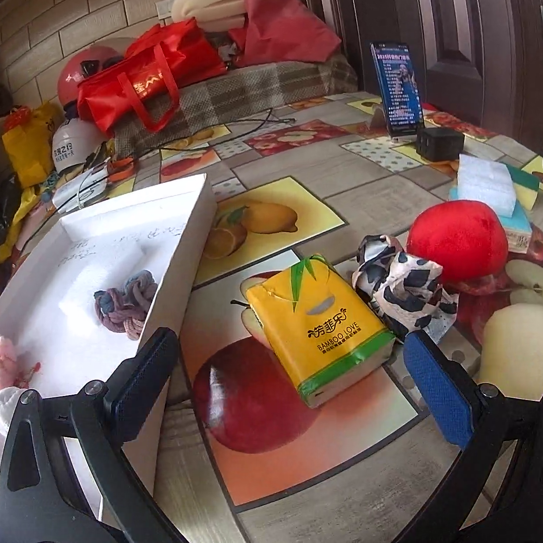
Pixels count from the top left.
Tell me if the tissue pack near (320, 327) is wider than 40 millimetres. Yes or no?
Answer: Yes.
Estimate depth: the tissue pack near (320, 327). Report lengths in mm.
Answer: 131
